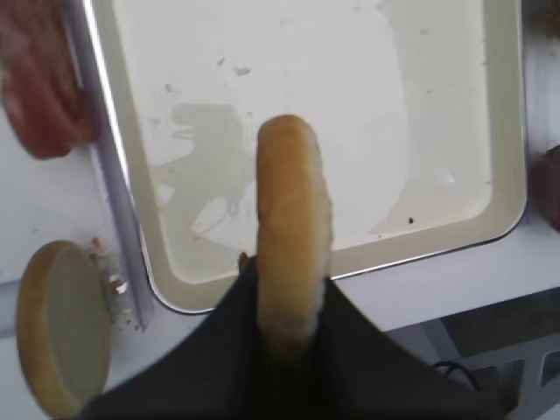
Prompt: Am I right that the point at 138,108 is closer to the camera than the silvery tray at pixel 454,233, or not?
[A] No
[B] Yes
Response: B

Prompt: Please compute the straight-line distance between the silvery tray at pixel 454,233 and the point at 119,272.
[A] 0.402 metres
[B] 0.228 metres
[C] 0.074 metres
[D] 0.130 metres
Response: B

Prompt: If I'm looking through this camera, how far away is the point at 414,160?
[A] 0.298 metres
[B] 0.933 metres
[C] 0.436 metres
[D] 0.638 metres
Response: A

